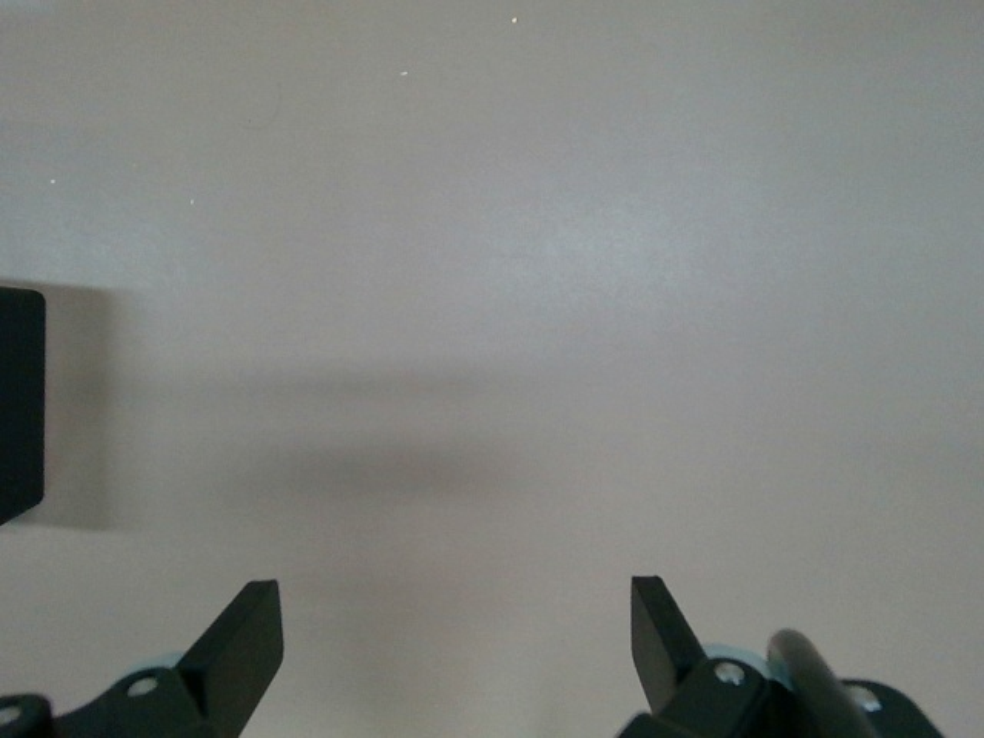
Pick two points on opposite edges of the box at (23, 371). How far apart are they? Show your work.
Actual span ≈ 22.2 cm
Edge pixels: (23, 288), (23, 512)
Apparent span = 512 - 288 = 224 px
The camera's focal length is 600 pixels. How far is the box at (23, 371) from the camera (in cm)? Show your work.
Depth = focal length * actual span / apparent span = 600 * 22.2 / 224 = 59.5 cm
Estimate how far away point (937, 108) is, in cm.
55.6
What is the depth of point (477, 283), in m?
0.58
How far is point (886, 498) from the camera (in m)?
0.60
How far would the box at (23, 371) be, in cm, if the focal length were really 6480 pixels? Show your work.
Depth = focal length * actual span / apparent span = 6480 * 22.2 / 224 = 642.2 cm
